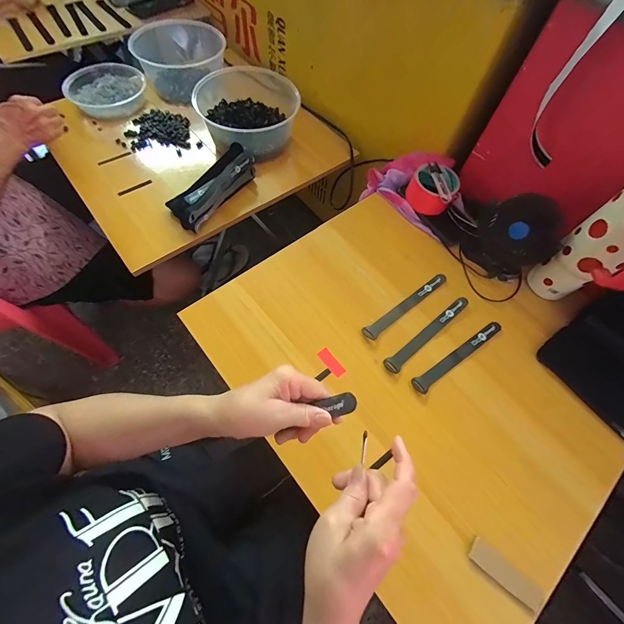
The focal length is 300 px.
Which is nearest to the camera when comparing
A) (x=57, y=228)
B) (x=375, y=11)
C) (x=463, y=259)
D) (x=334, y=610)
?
(x=334, y=610)

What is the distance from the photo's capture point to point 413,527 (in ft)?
1.31

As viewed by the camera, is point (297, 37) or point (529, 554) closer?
point (529, 554)

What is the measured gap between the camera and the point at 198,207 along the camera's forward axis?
59.2 centimetres

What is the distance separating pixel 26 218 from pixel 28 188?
0.352ft

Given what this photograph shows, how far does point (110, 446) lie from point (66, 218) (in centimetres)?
67.3

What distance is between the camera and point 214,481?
0.46 metres

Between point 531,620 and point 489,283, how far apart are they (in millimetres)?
458

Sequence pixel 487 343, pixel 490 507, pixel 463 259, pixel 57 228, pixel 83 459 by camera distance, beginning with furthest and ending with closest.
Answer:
pixel 57 228 > pixel 463 259 > pixel 487 343 > pixel 490 507 > pixel 83 459

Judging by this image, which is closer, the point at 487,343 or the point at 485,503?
the point at 485,503

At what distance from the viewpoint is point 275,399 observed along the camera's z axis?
0.29 metres

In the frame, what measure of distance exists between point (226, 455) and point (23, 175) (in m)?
0.87

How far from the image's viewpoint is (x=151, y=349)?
103.4 centimetres

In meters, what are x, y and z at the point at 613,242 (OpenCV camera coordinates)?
(0.414, -0.095, 0.414)

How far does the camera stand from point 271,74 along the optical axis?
75.7 cm

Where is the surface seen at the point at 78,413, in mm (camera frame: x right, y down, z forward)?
(-248, 108, 319)

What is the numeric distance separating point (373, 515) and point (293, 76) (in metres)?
1.37

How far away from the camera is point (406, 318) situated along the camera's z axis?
50.8 cm

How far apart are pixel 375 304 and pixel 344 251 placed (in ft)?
0.34

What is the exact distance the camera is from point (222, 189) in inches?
24.56

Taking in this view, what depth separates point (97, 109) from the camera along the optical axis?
745mm

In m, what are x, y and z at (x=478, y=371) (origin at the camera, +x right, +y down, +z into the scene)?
(0.260, 0.093, 0.471)

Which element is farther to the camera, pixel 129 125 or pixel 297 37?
pixel 297 37
